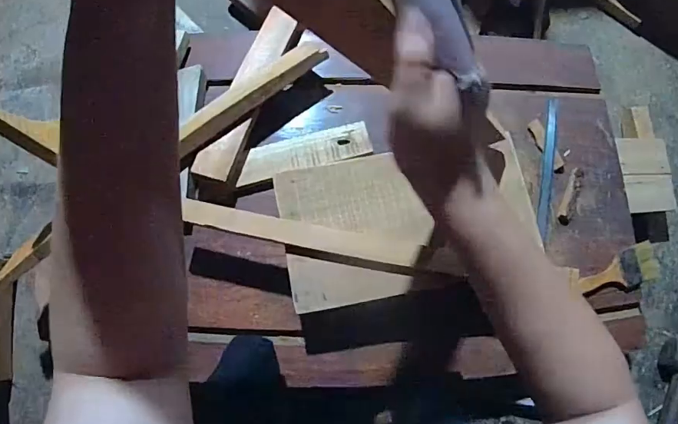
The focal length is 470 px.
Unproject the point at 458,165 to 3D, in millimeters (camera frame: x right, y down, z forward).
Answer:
(67, -26, 259)

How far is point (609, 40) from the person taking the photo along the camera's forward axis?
82.1 cm

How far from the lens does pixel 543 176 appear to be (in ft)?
2.061

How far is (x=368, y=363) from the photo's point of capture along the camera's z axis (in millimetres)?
562

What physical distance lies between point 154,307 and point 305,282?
0.320m

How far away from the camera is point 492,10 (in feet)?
2.674

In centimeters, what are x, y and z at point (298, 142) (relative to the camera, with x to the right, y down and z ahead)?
(-5.6, -9.4, 63.9)

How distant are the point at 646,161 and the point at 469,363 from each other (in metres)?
0.466

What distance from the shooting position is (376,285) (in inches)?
20.92

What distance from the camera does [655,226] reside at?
0.732 m

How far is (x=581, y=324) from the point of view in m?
0.271

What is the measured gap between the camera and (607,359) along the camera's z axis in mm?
263

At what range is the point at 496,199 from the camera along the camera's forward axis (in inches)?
10.76

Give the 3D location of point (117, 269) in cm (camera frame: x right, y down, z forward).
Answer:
(-10.1, 2.8, 19.6)
